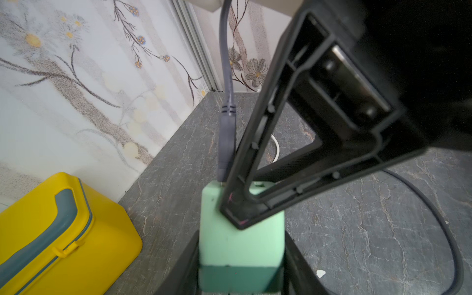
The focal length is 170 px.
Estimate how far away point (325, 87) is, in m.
0.061
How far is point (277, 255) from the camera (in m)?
0.074
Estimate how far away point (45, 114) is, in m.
0.332
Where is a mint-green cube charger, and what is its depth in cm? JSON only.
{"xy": [241, 256], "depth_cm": 7.4}
